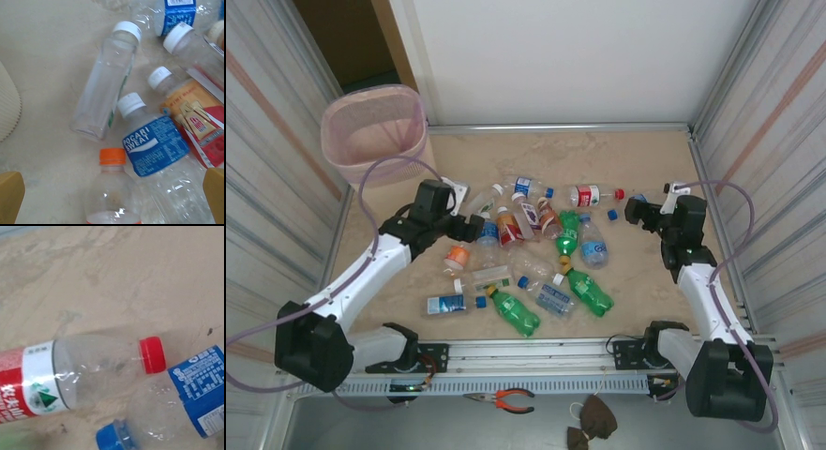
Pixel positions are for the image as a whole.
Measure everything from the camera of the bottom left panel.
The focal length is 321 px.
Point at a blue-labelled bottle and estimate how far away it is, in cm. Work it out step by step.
Position in the image: (218, 391)
Opposite edges: (184, 361), (214, 434)
Apparent span = sqrt((214 - 184)^2 + (434 - 361)^2) = 79 px
Real span ≈ 5.5 cm
Distance = focal length * real span / apparent span = 321 * 5.5 / 79 = 22.3 cm
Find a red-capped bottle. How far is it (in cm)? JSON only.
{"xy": [56, 379], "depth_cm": 25.0}
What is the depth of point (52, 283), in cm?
40.8
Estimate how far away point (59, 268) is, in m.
0.42
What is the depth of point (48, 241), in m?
0.46
